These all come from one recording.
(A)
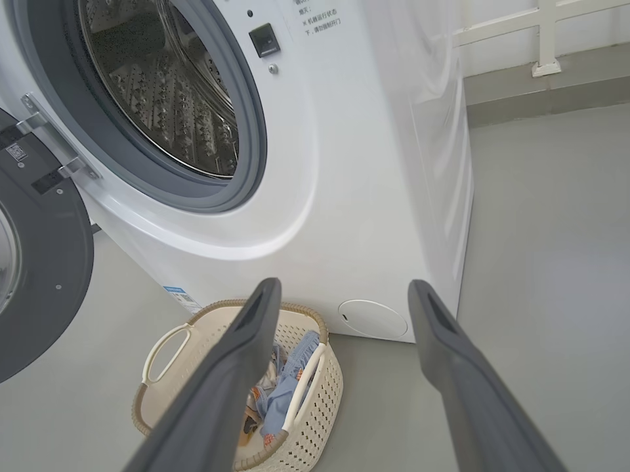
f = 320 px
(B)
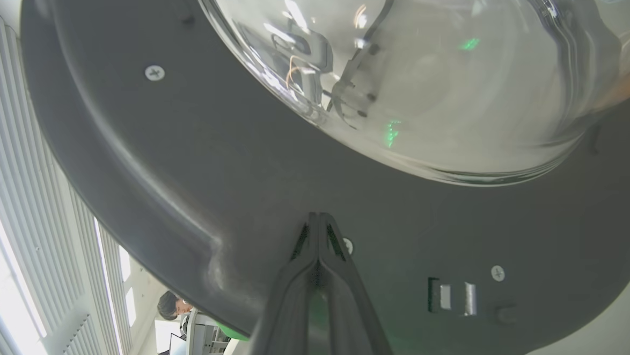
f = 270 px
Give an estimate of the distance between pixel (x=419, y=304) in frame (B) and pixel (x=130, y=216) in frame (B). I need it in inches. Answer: About 3.9 inches.
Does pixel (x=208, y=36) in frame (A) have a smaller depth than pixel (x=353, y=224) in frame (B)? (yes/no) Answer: No.
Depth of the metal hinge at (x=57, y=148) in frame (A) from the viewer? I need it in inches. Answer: About 18.4 inches.
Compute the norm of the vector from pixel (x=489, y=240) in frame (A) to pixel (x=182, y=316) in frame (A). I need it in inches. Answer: About 27.8 inches.
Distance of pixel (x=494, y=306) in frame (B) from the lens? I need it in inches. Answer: About 3.8 inches.
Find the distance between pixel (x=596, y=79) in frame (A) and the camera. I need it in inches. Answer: About 29.4 inches.
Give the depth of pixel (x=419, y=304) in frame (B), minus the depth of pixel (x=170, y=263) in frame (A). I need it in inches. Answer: -20.6 inches.
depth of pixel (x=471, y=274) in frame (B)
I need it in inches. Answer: About 3.9 inches.
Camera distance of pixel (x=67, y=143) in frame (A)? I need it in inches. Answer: About 18.4 inches.
